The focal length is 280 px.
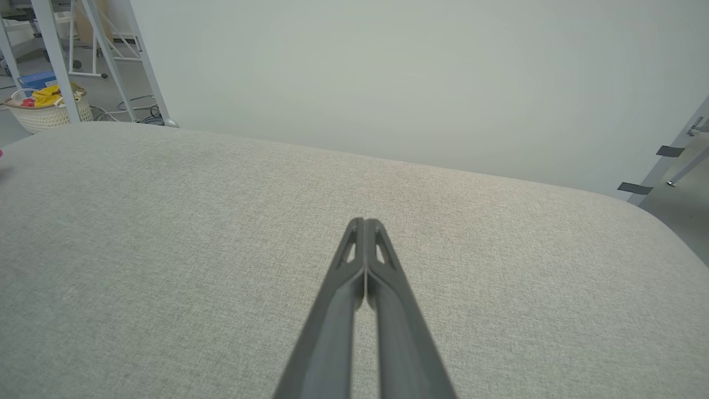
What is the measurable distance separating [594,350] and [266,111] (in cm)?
71.8

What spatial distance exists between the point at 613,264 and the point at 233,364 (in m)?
0.39

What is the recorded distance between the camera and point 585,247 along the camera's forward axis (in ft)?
1.02

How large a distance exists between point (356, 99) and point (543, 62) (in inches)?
14.21

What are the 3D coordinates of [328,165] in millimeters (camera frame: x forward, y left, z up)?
(417, 38, 50)

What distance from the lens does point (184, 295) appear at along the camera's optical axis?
23.3 centimetres

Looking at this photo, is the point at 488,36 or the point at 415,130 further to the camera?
the point at 415,130

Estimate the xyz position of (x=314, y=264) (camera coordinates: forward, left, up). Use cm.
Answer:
(26.3, 3.8, -6.1)

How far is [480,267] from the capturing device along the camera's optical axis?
274mm

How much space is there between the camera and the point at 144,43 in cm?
66.2

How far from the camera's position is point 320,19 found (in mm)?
538

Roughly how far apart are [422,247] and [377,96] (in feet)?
1.36

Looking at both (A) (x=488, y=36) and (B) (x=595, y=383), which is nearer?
(B) (x=595, y=383)

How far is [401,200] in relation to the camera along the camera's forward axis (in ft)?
1.15

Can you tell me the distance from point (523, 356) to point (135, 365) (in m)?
0.29

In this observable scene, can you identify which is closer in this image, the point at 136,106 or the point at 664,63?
the point at 664,63

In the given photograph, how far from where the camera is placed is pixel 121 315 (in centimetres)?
21.7

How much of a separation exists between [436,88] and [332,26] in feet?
0.78

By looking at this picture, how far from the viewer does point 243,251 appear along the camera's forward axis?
269 mm

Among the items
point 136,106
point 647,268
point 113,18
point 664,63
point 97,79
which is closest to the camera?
point 647,268

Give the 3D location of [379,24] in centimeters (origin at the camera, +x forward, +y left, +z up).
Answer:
(51.9, -4.6, 32.8)

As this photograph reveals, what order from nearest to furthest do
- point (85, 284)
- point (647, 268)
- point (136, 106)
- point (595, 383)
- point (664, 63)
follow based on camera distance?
point (595, 383), point (85, 284), point (647, 268), point (664, 63), point (136, 106)

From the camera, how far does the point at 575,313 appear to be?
0.24m
